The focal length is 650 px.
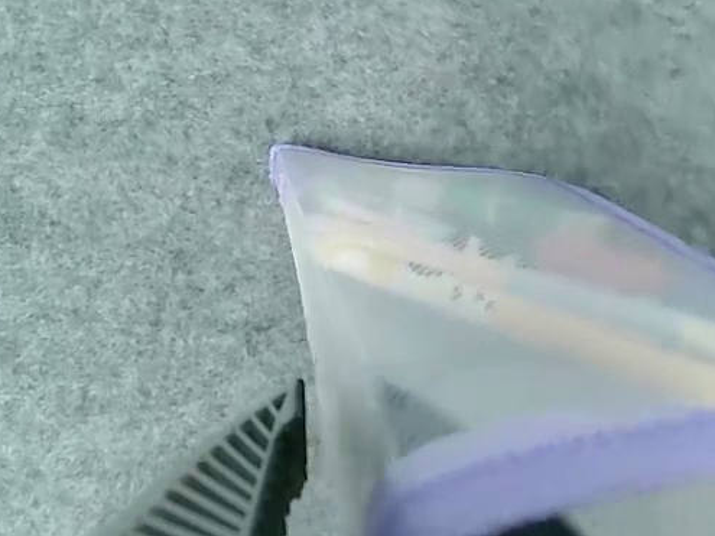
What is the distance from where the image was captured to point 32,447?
0.263 m

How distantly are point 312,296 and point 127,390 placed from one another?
3.36 inches

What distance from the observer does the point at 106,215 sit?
0.891ft

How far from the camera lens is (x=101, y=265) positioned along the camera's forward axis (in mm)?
270

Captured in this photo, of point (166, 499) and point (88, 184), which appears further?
point (88, 184)

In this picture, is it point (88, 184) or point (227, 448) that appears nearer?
point (227, 448)

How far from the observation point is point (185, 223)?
27.4 centimetres

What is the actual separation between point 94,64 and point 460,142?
0.157 m

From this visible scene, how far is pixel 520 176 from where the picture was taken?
287 mm

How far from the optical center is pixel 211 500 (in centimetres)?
9.4

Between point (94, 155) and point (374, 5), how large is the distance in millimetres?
135

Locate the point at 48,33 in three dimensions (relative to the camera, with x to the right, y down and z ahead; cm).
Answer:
(-12.7, -9.6, 27.5)

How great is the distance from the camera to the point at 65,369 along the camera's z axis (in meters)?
0.266

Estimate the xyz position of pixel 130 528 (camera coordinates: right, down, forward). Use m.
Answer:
(-0.031, 0.035, 0.087)

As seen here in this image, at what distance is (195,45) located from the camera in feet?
0.916

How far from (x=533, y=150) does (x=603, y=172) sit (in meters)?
0.032

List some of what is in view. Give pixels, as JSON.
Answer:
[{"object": "pouch", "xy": [376, 237]}]
